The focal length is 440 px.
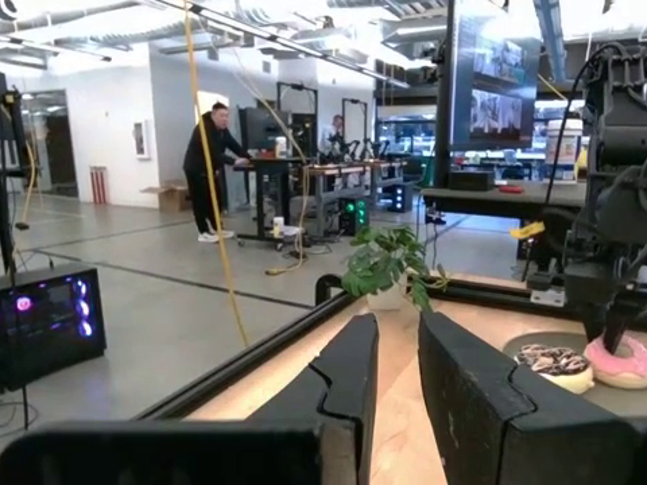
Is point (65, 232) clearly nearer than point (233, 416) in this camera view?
No

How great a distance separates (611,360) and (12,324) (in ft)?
7.93

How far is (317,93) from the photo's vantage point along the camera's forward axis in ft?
17.27

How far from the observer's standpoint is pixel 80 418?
1837mm

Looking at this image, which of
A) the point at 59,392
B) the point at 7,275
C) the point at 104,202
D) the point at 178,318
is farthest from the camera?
the point at 104,202

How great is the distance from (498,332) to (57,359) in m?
2.33

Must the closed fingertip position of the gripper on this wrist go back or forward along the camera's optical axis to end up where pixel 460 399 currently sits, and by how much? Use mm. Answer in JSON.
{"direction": "back", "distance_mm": 34}

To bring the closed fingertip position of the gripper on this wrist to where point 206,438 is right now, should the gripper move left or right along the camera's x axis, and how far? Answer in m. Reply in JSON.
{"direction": "left", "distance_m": 0.027}

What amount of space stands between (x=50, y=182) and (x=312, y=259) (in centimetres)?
435.5

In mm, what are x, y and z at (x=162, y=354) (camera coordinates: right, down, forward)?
(-850, 597, 2363)

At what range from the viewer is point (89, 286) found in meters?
2.37

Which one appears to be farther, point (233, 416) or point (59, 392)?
point (59, 392)

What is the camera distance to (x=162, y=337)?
2591mm

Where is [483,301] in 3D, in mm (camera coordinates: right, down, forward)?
(271, 99, 722)

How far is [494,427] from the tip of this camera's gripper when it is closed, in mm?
48

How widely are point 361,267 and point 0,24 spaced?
21.660ft

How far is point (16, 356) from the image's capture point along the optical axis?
6.964ft

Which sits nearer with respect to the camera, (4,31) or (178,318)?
(178,318)

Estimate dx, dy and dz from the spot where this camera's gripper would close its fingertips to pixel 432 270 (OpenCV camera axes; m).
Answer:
(0.170, 0.027, 0.633)

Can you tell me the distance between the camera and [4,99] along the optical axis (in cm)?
233.8

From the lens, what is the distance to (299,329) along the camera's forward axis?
627 mm

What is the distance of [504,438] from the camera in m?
0.06

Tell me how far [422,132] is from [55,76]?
15.845 feet

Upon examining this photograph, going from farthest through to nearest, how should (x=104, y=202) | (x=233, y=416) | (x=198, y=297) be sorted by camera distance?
(x=104, y=202) > (x=198, y=297) > (x=233, y=416)

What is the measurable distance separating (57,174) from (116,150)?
3.126 ft

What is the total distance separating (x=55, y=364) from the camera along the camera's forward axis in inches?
88.77

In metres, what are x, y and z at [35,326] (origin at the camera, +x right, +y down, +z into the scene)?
(-1.383, 0.406, 2.179)
